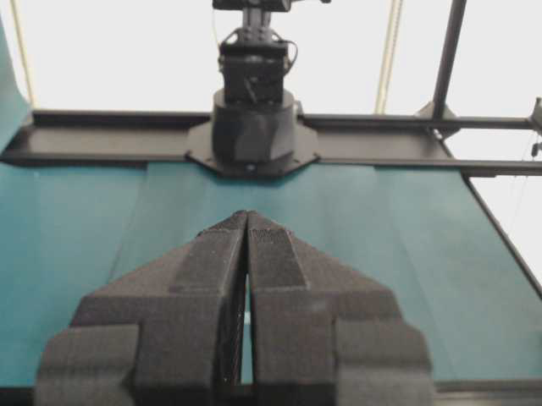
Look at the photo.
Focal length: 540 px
* **farther from camera (the surface at (198, 46) vs the surface at (155, 117)):** the surface at (198, 46)
* **nearer of the surface at (14, 245) and the surface at (117, 55):** the surface at (14, 245)
* **the surface at (284, 106) depth:** 0.630 metres
* **the surface at (178, 226) camera range:** 0.564 metres
* **the surface at (116, 128) depth from viewpoint:** 0.769 metres
* **measured distance the surface at (198, 46) to the surface at (14, 245):** 0.636 metres
